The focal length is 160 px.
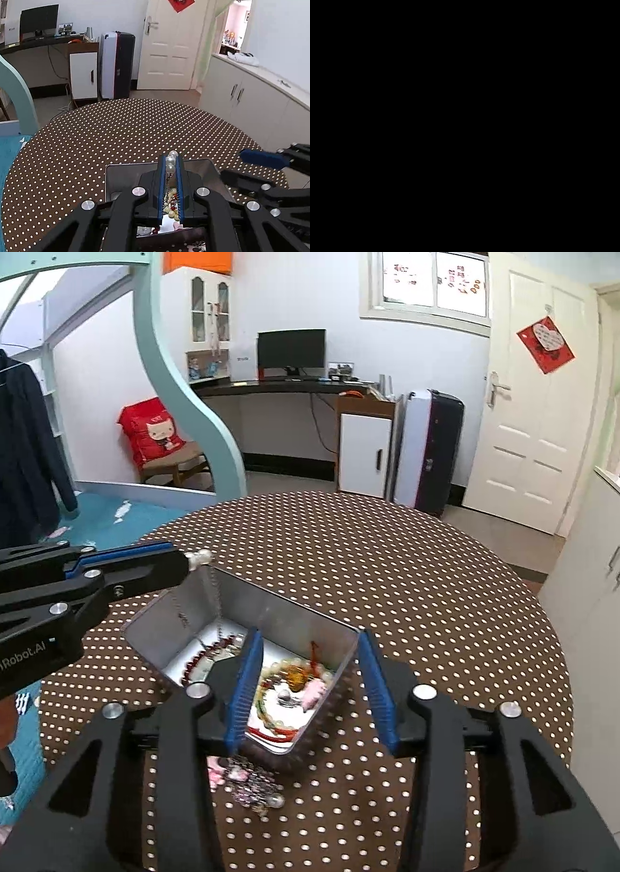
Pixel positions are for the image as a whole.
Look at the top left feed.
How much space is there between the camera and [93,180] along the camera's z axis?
9.68 inches

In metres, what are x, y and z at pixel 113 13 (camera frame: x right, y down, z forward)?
(-0.537, -1.344, 1.592)

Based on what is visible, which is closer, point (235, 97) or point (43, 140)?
point (43, 140)

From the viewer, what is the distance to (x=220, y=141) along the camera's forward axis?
0.36 meters

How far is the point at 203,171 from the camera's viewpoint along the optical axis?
0.23m

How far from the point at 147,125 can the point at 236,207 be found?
1.068ft

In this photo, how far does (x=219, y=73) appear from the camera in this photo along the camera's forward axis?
1.17 meters

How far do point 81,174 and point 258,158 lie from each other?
0.26m

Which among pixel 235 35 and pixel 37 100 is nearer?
pixel 37 100

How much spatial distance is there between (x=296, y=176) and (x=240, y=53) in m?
1.02

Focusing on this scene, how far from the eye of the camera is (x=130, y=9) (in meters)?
1.62

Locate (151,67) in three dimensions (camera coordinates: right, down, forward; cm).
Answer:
(-5.4, -77.8, 210.9)

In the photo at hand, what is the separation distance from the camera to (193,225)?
0.219 ft

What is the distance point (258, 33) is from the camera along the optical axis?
115.4 cm

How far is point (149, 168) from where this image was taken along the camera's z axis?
206mm

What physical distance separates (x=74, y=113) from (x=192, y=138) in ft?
1.00

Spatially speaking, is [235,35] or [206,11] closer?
[206,11]
